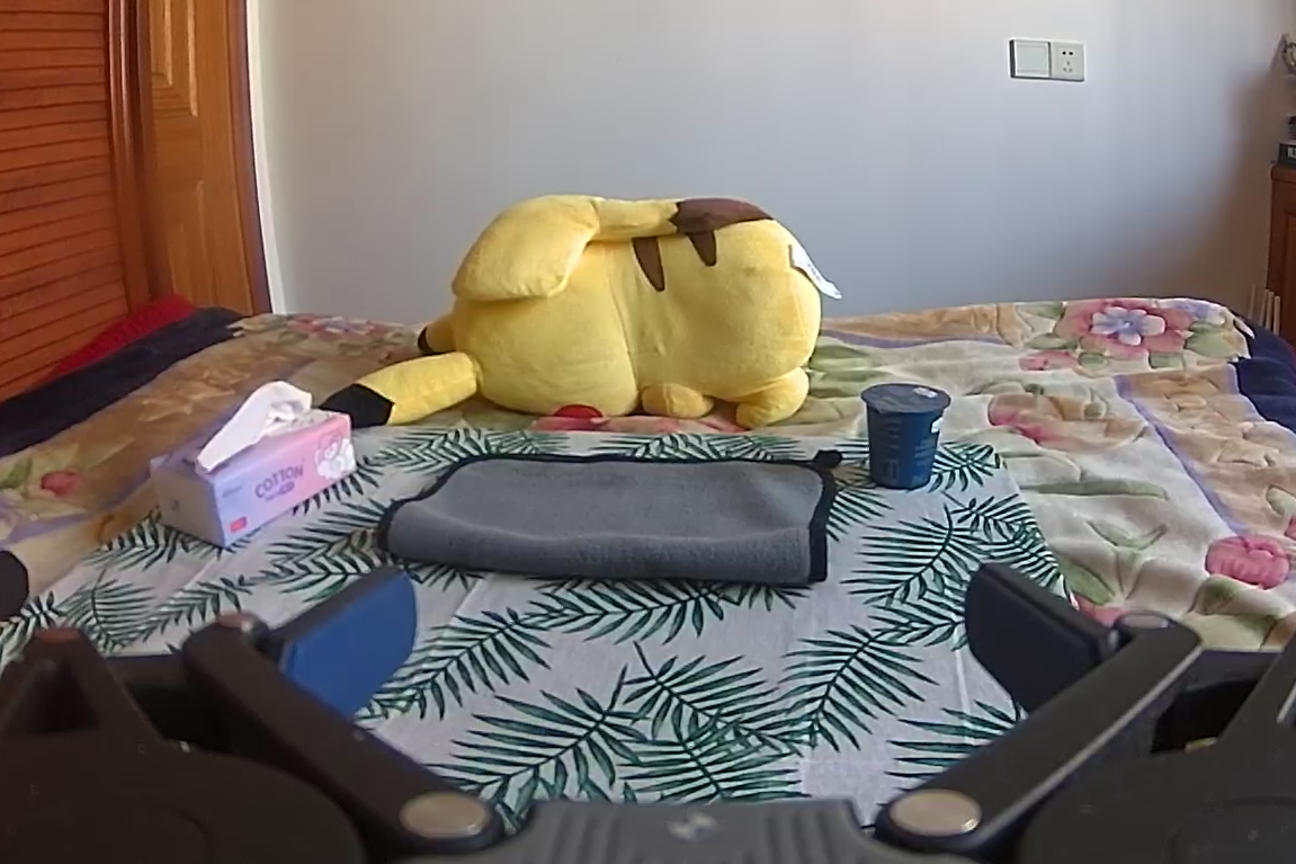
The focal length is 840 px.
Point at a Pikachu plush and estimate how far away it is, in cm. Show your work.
Location: (580, 300)
Endpoints: (581, 404), (582, 196)
Span in pixels = sqrt((582 - 581)^2 + (404 - 196)^2) = 208 px
Real span ≈ 20.9 cm
Depth = focal length * real span / span in pixels = 840 * 20.9 / 208 = 84.4 cm
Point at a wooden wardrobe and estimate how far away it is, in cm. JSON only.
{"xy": [17, 207], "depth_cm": 71.5}
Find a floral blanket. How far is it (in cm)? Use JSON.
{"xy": [1169, 498], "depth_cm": 57.4}
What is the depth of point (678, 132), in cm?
171.7
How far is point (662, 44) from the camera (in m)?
1.66
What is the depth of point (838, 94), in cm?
164.2
